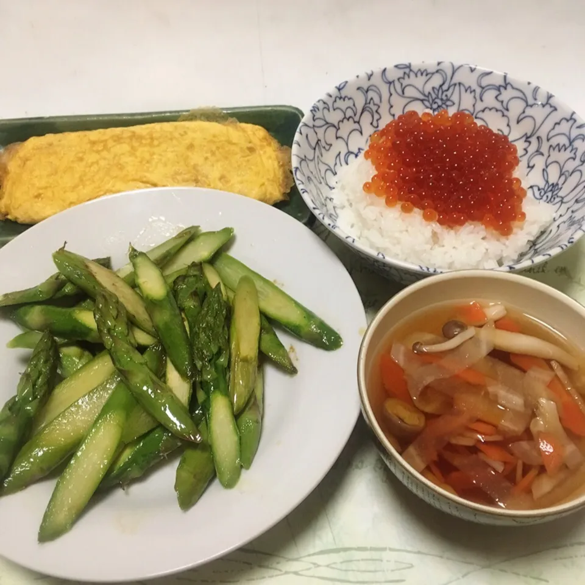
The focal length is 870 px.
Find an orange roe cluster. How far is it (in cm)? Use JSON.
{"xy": [447, 170], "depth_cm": 39.7}
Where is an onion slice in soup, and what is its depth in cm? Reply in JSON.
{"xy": [441, 366], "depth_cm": 32.8}
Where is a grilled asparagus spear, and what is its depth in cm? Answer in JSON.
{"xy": [216, 386], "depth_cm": 35.2}
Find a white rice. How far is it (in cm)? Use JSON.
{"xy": [423, 232], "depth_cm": 39.1}
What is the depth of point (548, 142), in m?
0.417
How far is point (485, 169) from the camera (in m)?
0.397
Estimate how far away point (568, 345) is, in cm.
33.5
